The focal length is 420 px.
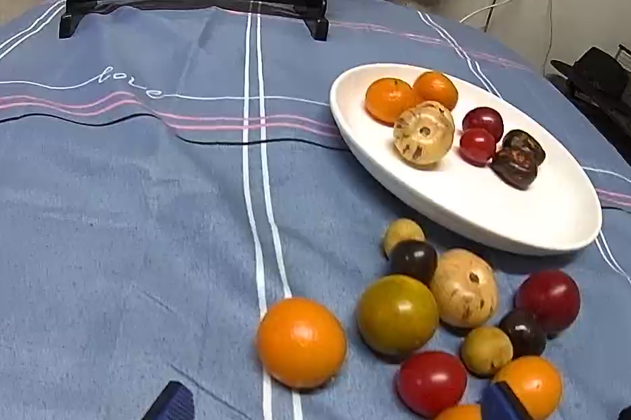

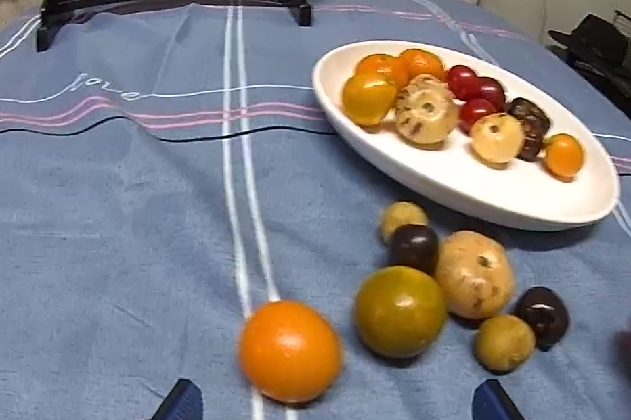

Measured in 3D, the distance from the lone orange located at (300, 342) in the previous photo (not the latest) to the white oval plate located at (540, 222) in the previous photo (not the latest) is 25.0 cm.
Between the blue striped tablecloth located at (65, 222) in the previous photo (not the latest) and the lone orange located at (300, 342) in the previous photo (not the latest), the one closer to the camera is the lone orange.
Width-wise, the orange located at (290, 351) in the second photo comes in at 3.9 cm.
